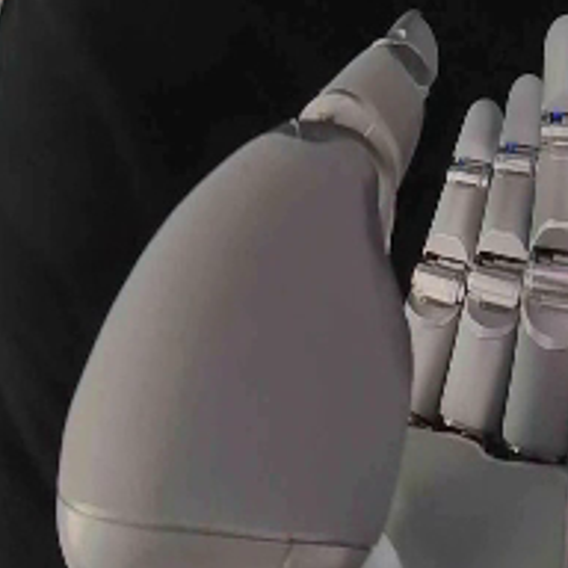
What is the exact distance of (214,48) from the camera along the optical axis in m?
0.635

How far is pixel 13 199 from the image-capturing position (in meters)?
0.814

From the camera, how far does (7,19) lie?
3.020 ft

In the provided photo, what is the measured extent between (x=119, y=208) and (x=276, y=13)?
37.8 centimetres

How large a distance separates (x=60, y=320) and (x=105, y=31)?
1.540ft

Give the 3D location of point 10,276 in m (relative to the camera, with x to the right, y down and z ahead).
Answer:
(-0.597, 0.010, 0.794)

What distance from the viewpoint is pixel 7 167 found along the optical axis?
835mm

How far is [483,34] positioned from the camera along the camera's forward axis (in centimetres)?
49.9

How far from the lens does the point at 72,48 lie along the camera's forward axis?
779mm

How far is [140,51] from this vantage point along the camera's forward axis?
69.7 centimetres

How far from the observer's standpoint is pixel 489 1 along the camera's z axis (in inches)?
19.26

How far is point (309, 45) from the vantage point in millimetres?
577

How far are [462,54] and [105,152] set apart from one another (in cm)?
63.6

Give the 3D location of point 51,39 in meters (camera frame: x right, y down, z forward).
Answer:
(-0.570, -0.427, 0.815)

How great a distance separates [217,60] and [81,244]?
0.366 meters

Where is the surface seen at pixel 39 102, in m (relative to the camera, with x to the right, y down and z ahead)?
(-0.569, -0.301, 0.808)

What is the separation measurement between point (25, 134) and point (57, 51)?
0.167 metres
